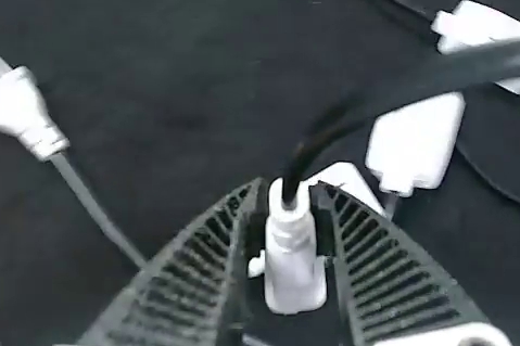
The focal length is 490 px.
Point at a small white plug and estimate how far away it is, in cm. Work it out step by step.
Position in the image: (294, 268)
Edge pixels: (265, 247), (316, 245)
Size in the image = sqrt((316 - 265)^2 + (247 - 245)^2) = 51 px
Physical size: about 1.2 cm
Depth = focal length * physical size / size in the image = 490 * 1.2 / 51 = 11.5 cm
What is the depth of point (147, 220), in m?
0.202
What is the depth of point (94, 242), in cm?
19.6
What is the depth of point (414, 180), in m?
0.207
